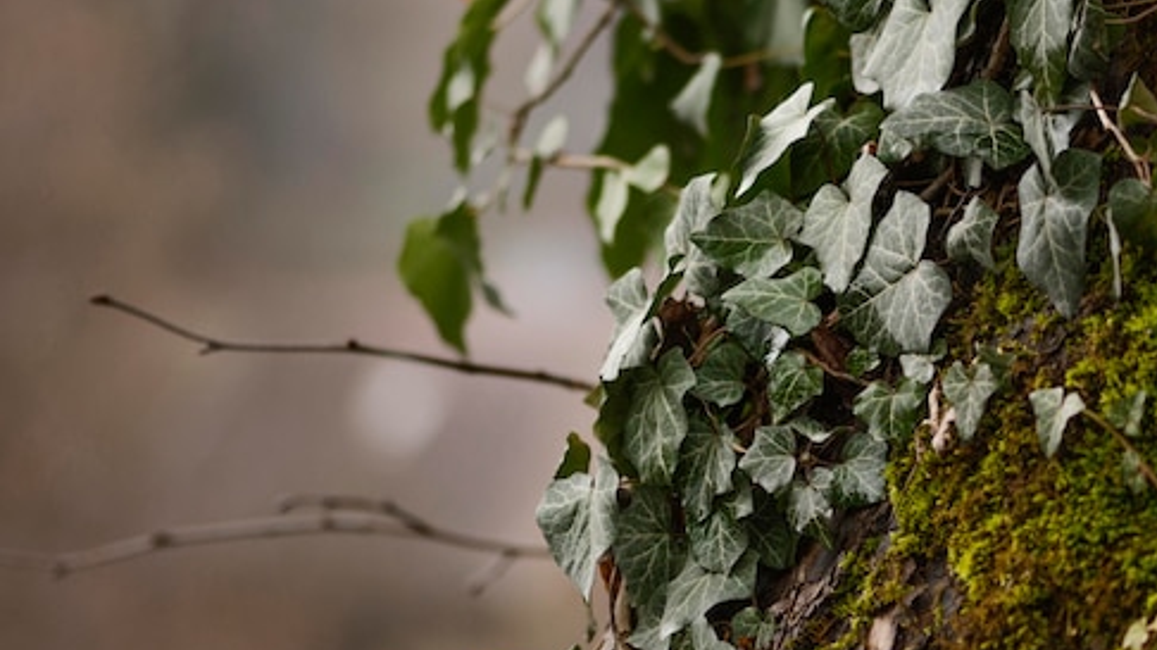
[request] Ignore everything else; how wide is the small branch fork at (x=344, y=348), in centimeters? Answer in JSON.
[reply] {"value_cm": 0.5}
